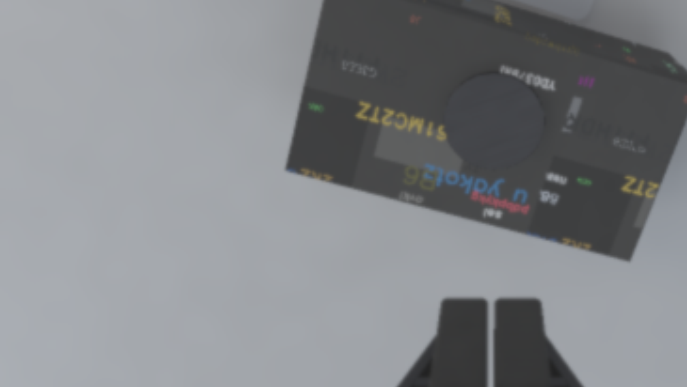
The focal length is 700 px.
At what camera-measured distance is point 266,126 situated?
0.194 metres

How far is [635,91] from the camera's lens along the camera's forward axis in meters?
0.139

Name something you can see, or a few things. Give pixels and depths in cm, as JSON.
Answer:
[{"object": "box", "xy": [450, 38], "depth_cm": 14.2}]

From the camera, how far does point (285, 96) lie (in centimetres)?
18.9

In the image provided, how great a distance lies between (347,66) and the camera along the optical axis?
150mm

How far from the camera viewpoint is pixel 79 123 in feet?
0.669
